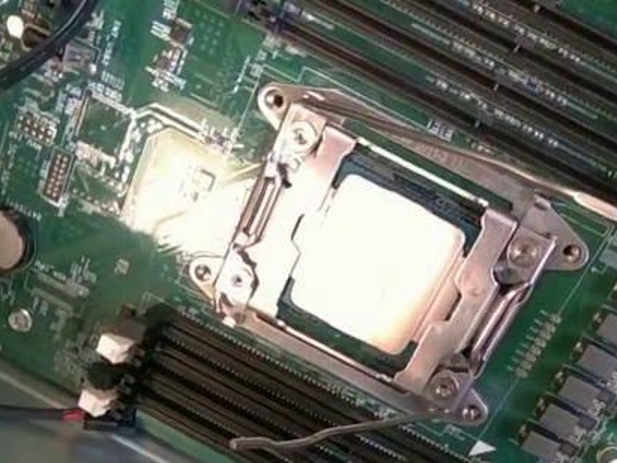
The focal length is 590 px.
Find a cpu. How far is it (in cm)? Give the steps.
Pixel: (370, 268)
Endpoints: (339, 330), (412, 202)
Size in pixels = sqrt((412 - 339)**2 + (330 - 202)**2) = 147 px
True size ~ 4.2 cm
Distance from the camera = focal length * true size / size in pixels = 590 * 4.2 / 147 = 16.9 cm
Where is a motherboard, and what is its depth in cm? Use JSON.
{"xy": [174, 193], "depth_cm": 17.9}
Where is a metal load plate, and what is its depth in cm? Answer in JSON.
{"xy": [475, 298], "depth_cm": 16.6}
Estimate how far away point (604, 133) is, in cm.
15.1
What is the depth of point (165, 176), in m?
0.178
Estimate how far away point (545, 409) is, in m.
0.174
